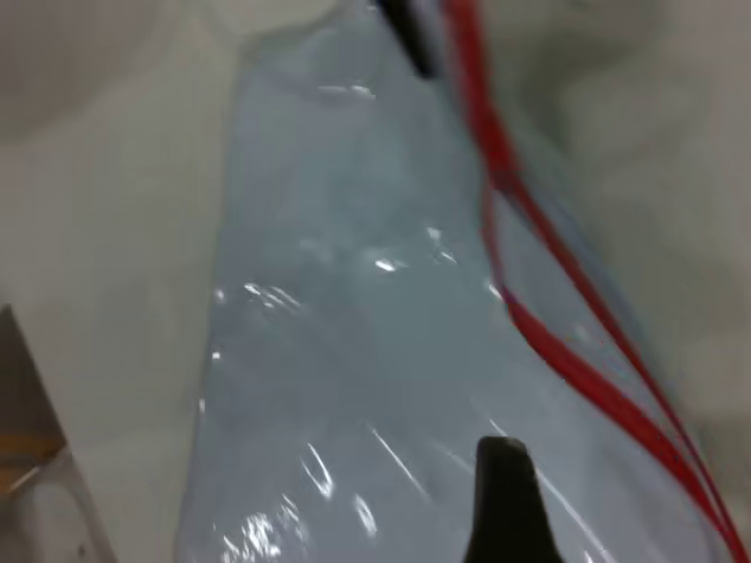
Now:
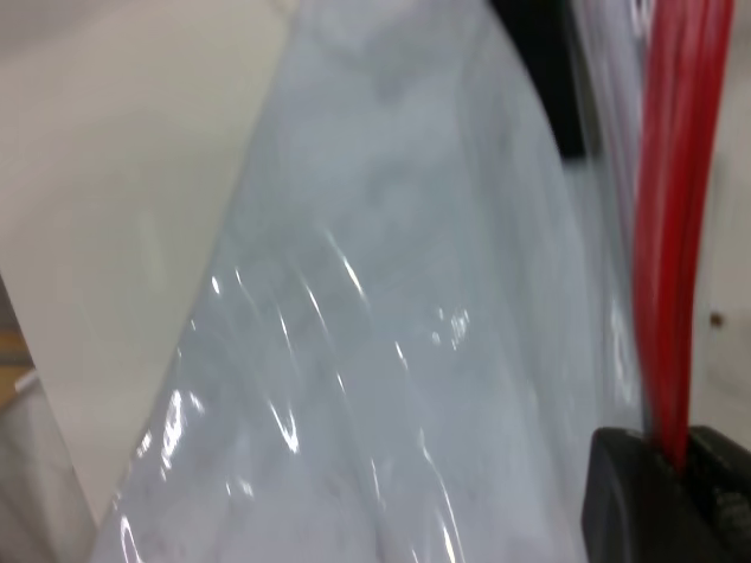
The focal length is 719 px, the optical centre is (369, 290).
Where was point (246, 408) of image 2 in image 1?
[242, 454]
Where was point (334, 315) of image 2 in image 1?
[315, 368]
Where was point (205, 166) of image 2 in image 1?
[202, 253]
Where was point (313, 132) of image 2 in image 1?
[292, 219]
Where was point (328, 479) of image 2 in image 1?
[316, 509]
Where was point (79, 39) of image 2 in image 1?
[93, 156]
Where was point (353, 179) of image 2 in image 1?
[327, 255]
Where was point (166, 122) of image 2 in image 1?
[168, 219]
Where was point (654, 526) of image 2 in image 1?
on the gripper
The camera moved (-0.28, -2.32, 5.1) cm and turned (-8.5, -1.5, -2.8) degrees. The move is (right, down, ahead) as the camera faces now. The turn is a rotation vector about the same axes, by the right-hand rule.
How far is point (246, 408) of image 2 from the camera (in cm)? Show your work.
Match in image 1: (242, 454)
Lens distortion: small
With the camera's turn undone = (242, 454) rotated by (8.5, 1.5, 2.8) degrees = (259, 339)
Disparity in y = 339 - 408 = -69 px
Pixels from centre = 339 - 290 = 49 px
Depth = (focal length * move down - pixels from centre * move ahead) / disparity = (719 * (-2.32) - 49 * 5.1) / (-69) = (-1668.08 - 249.9) / (-69) = -1917.98 / (-69) = 27.8 cm
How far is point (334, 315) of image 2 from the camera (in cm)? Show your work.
Match in image 1: (315, 368)
Lens distortion: small
With the camera's turn undone = (315, 368) rotated by (8.5, 1.5, 2.8) degrees = (333, 259)
Disparity in y = 259 - 315 = -56 px
Pixels from centre = 259 - 290 = -31 px
Depth = (focal length * move down - pixels from centre * move ahead) / disparity = (719 * (-2.32) - (-31) * 5.1) / (-56) = (-1668.08 - (-158.1)) / (-56) = -1509.98 / (-56) = 27.0 cm
